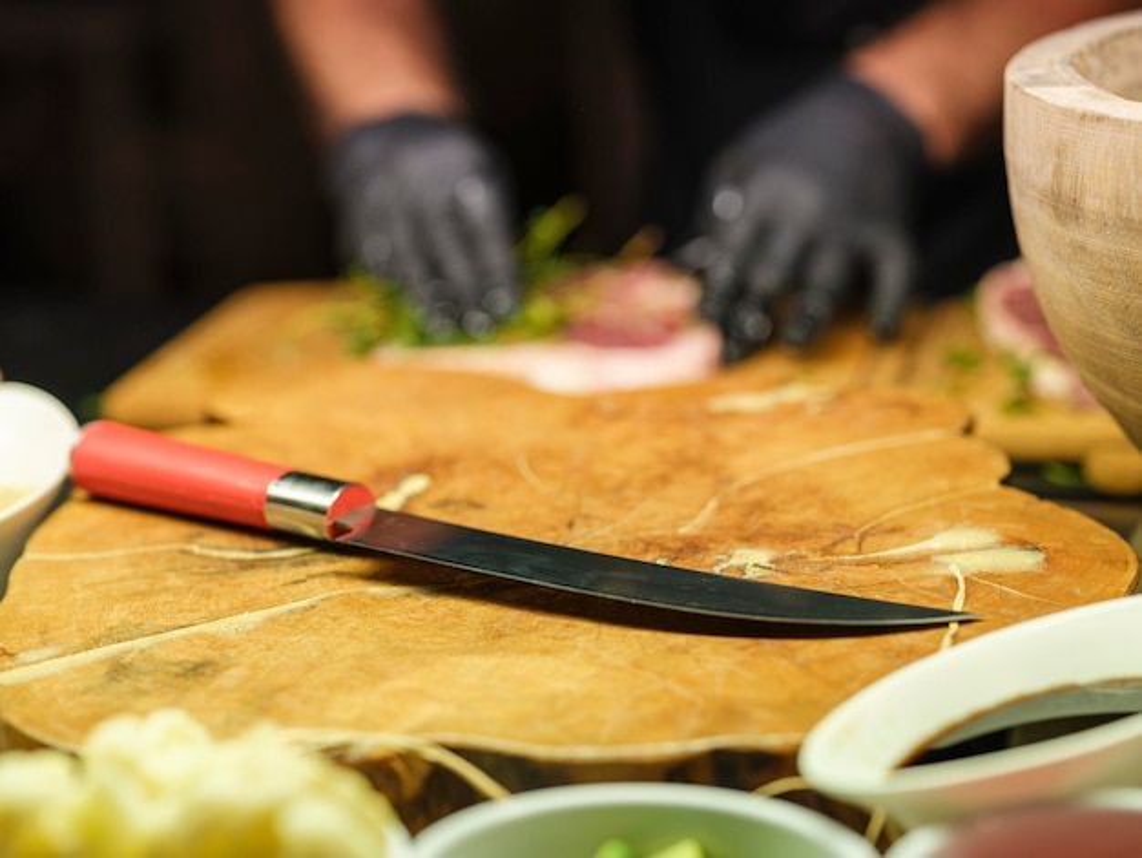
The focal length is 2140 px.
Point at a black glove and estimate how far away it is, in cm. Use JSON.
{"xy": [809, 218], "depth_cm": 108.4}
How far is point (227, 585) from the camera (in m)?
0.748
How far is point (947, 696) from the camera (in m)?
0.644
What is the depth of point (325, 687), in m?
0.689
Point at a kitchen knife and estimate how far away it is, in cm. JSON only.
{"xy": [429, 537], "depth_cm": 74.3}
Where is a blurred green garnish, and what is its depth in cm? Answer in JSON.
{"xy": [407, 322], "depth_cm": 112.7}
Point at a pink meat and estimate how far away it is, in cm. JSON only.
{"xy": [601, 338], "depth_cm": 110.4}
